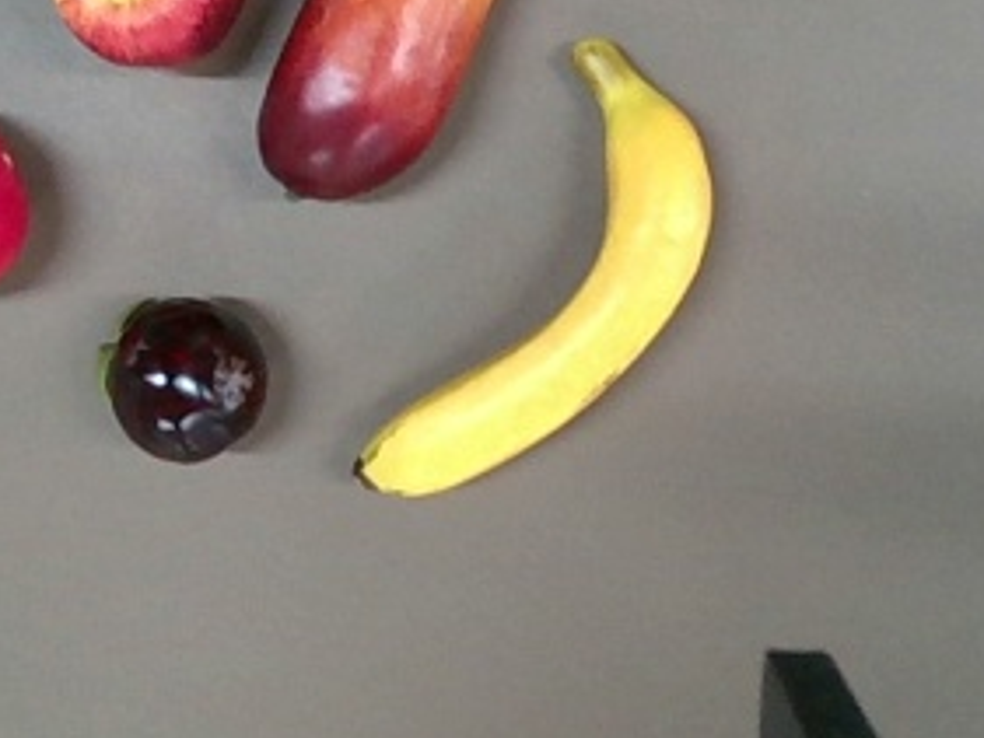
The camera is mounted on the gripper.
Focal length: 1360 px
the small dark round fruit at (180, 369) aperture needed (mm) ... 60
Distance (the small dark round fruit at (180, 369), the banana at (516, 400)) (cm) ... 12.3
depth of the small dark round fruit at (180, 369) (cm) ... 49.4
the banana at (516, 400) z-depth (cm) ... 50.2
